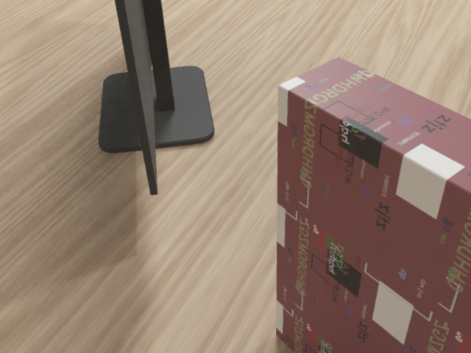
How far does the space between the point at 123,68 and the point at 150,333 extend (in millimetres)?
562

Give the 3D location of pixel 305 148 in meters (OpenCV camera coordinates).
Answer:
(0.048, -0.019, 0.389)

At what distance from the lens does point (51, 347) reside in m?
0.567

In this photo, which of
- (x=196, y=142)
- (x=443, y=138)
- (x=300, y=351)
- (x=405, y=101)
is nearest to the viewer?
(x=443, y=138)

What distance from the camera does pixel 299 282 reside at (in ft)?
1.572

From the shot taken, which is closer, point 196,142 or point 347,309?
point 347,309

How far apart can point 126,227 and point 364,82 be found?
404 millimetres

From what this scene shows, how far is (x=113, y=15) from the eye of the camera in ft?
3.865

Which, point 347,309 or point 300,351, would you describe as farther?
point 300,351

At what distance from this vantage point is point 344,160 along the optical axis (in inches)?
14.22

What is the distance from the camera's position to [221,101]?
90.4 centimetres

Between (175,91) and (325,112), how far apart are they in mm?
588

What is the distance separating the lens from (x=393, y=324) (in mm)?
398

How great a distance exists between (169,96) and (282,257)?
442mm

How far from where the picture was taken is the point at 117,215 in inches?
28.03

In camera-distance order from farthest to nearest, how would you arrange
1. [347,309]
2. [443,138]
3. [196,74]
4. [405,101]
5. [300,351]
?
[196,74], [300,351], [347,309], [405,101], [443,138]

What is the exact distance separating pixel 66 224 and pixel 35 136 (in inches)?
8.35

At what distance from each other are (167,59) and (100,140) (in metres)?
0.152

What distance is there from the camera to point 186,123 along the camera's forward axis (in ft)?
2.766

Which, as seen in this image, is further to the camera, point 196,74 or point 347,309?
point 196,74

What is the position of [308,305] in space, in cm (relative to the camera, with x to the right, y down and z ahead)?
(6.3, 11.1, 48.5)

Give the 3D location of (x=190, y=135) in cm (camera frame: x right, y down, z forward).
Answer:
(-6.4, -5.9, 82.0)

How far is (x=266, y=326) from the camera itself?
576 mm
